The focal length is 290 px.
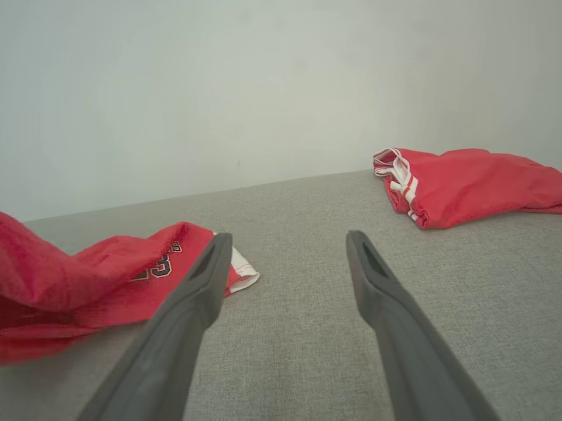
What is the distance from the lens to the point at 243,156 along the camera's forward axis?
0.646 m

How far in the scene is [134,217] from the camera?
44.1 centimetres

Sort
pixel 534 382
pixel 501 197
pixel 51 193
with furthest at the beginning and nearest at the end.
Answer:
pixel 51 193, pixel 501 197, pixel 534 382

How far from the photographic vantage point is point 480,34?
0.527 m

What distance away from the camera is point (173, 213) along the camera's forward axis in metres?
0.427

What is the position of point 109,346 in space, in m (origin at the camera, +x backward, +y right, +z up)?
(-0.225, -0.135, -0.107)

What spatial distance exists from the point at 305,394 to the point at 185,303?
0.132 metres

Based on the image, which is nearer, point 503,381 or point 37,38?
point 503,381

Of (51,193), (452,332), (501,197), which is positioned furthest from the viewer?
(51,193)

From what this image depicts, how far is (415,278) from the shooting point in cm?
23.1

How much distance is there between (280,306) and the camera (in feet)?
0.753

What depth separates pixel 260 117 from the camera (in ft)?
2.001

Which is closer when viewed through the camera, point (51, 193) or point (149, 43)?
point (149, 43)

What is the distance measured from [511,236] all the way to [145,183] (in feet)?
2.237

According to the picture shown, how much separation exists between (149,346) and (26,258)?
0.656 ft

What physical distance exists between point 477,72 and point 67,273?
71.7 centimetres

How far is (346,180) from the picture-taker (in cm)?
44.0

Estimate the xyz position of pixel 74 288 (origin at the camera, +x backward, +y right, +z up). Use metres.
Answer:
(-0.226, -0.160, -0.061)

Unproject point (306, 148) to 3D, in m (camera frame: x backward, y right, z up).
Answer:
(-0.631, 0.057, 0.134)

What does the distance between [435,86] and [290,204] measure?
0.422 m

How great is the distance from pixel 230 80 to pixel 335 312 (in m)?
0.515

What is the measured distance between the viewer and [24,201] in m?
0.713

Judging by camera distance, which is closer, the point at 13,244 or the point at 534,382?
the point at 534,382
